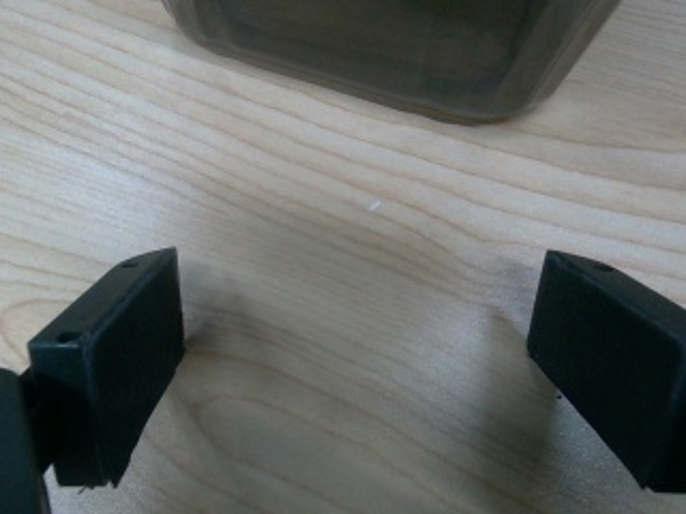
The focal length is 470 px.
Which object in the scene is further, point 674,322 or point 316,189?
point 316,189

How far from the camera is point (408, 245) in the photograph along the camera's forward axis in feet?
0.380

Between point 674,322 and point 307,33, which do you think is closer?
point 674,322

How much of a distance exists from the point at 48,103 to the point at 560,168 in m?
0.148

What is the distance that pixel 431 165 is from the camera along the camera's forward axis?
0.128m

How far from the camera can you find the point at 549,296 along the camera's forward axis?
0.087 metres

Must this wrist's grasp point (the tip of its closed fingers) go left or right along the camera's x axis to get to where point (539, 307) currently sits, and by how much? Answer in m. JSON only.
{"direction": "right", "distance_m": 0.036}

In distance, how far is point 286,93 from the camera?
0.455 feet

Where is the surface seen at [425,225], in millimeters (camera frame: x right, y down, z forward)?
(20, -8, 119)

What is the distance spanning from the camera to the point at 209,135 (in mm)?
130

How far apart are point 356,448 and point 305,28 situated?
0.359ft

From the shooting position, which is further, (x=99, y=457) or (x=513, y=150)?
(x=513, y=150)

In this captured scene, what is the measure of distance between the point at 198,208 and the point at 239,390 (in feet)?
0.158

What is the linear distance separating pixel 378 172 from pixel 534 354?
0.059 m

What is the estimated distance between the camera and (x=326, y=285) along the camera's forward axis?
110mm

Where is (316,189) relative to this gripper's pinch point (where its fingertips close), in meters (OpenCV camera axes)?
(-0.008, -0.024, 0.010)

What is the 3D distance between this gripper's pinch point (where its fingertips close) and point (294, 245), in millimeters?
16

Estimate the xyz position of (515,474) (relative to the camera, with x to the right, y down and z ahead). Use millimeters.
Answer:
(33, 42, 93)

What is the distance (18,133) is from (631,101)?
0.179m

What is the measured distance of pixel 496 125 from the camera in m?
0.136

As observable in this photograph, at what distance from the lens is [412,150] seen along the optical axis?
0.427 feet

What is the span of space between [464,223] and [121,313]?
84mm

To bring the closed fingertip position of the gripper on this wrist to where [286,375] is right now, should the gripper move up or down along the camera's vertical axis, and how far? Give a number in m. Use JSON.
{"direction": "down", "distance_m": 0.019}

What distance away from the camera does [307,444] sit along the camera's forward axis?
9.3 cm

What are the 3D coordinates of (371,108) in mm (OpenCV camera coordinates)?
(8, -44, 137)
